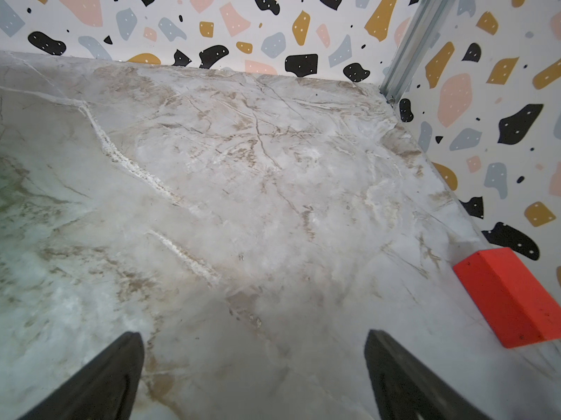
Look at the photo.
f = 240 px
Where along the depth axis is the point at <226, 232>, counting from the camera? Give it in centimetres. Around 19.1 centimetres
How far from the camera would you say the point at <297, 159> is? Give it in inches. Around 10.3 inches
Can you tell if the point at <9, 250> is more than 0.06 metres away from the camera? Yes
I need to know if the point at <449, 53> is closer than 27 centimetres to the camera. No
